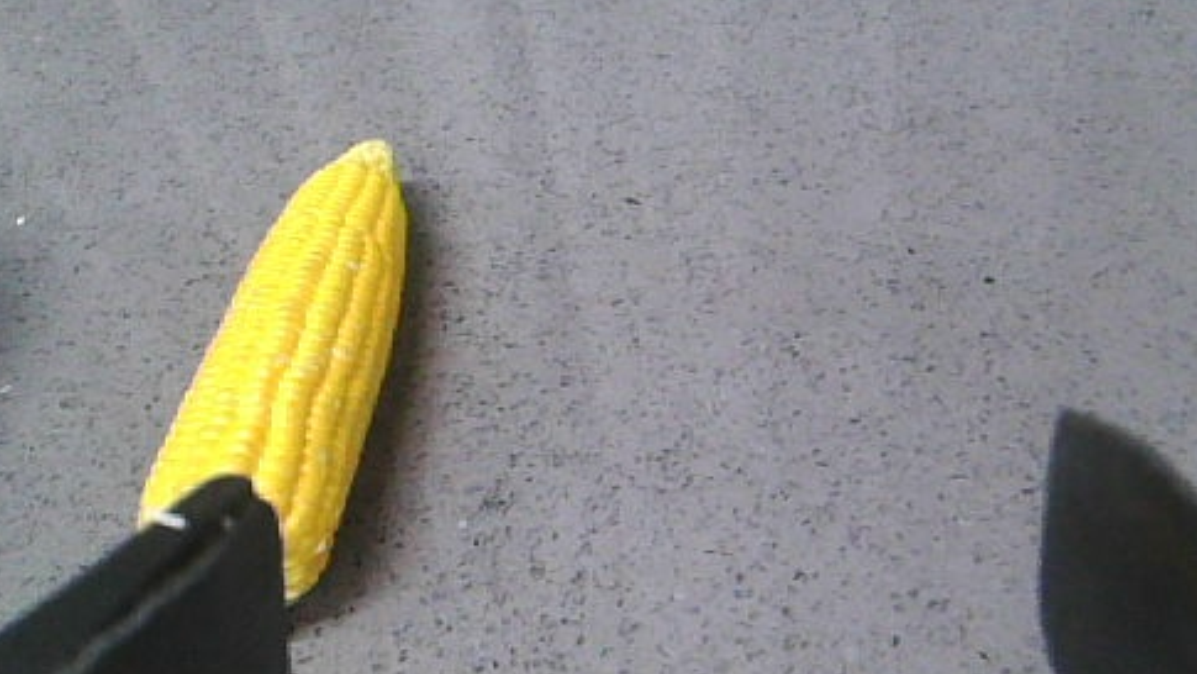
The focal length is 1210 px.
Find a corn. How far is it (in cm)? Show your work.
Position in the image: (277, 403)
Edge pixels: (222, 319), (377, 390)
Apparent span = √((377 - 222)² + (390 - 319)²) = 170 px
True span ≈ 4.6 cm
Depth = focal length × true span / apparent span = 1210 × 4.6 / 170 = 32.7 cm
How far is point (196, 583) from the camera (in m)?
0.096
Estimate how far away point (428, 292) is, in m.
0.408
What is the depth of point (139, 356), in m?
0.396
